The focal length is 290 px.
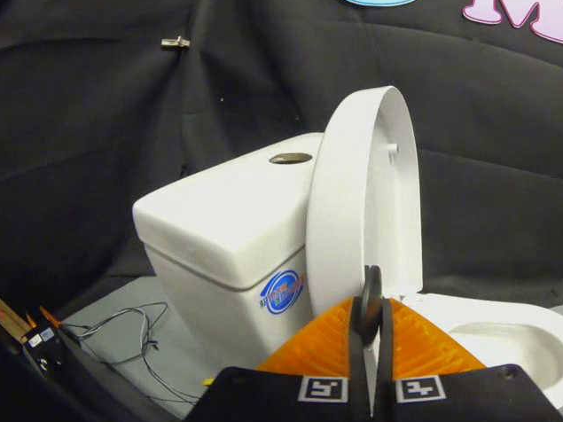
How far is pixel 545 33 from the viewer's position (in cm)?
37.2

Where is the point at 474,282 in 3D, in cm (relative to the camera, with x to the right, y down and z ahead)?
(60.4, 29.0, 77.0)

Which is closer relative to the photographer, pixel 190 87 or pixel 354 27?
pixel 354 27

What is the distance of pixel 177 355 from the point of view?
57.4cm

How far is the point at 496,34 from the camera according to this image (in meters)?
0.450

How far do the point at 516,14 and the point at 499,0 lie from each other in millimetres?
67

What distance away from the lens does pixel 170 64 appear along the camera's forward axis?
31.69 inches

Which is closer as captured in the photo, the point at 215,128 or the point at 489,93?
the point at 489,93

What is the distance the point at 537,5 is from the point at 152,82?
118.7 cm

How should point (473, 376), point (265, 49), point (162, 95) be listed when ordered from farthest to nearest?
point (162, 95) → point (265, 49) → point (473, 376)

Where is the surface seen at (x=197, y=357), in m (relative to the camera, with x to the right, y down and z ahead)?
(-0.225, 0.381, 0.574)

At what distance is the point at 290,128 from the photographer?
0.817 meters

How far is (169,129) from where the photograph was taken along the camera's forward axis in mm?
924

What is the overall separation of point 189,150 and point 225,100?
23.9 cm

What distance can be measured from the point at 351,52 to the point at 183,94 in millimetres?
573

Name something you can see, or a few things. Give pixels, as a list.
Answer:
- tank (224, 225)
- open bowl (535, 349)
- small box (38, 340)
- round flush button (291, 158)

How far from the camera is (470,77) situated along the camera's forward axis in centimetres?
53.5

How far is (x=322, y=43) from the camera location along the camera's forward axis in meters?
0.661
